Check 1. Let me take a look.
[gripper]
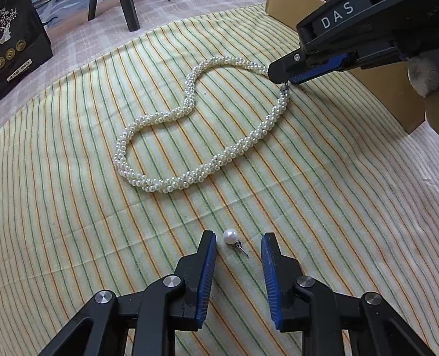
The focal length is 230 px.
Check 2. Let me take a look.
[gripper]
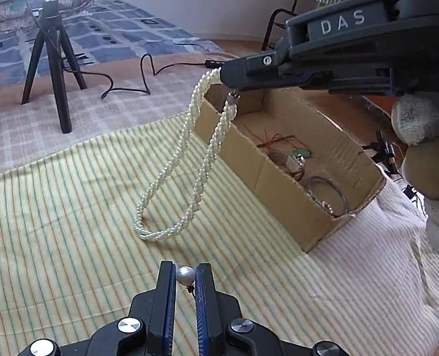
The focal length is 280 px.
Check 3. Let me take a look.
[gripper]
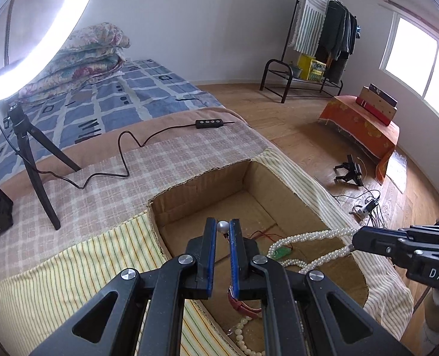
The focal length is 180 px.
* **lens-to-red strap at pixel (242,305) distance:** 15.7 cm
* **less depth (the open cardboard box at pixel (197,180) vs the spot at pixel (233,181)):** the open cardboard box at pixel (197,180)
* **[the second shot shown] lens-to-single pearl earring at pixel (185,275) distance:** 11.4 cm
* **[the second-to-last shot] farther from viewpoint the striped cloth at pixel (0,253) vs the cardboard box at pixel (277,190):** the cardboard box
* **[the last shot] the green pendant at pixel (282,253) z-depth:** 22.7 cm
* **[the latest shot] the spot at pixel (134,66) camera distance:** 93.2 cm
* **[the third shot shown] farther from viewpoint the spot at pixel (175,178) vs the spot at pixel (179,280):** the spot at pixel (175,178)
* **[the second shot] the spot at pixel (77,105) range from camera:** 40.2 cm
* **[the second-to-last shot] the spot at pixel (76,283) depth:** 20.9 cm
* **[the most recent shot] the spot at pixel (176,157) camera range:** 34.2 cm
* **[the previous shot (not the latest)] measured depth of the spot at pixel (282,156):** 38.6 cm
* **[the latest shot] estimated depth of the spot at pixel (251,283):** 6.7 cm
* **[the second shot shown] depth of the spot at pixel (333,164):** 41.4 cm
